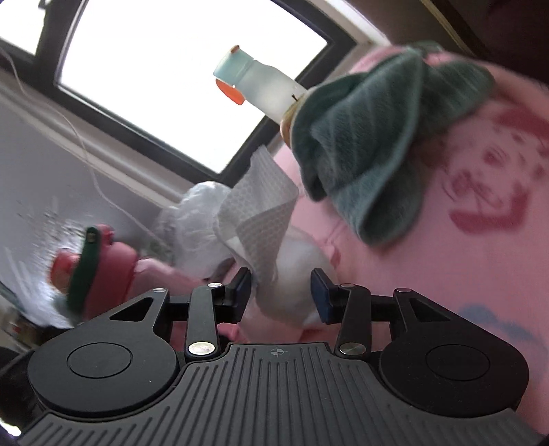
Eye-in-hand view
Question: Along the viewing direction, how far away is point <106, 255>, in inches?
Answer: 5.1 inches

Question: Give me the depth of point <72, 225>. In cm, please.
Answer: 59.8 centimetres

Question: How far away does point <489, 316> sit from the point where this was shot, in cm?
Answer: 7.9 centimetres

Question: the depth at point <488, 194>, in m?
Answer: 0.106 metres

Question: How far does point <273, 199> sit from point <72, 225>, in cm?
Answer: 79.2 centimetres

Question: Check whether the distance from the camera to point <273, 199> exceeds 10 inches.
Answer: No

